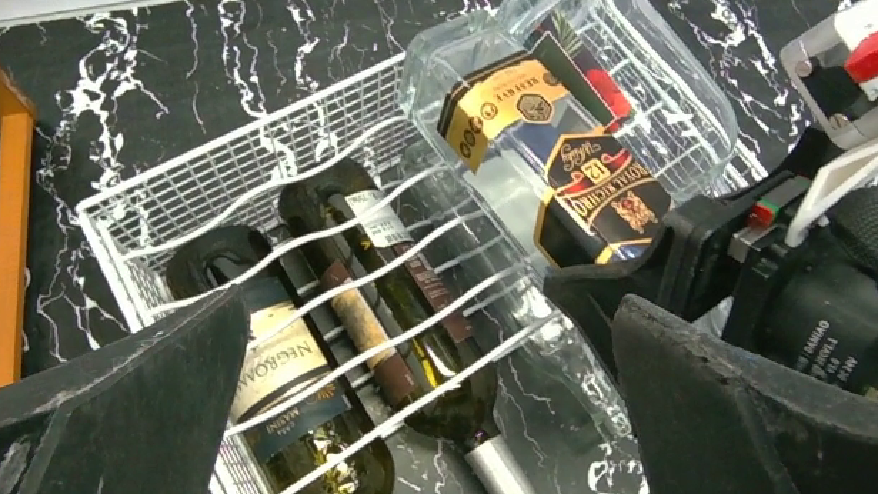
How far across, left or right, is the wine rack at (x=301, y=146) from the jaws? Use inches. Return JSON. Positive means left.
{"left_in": 4.4}
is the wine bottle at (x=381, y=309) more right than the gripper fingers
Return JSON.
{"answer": false}
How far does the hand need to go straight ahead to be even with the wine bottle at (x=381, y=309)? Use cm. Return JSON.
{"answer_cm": 13.4}
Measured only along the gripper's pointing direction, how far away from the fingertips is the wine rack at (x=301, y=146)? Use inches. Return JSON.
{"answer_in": 12.1}
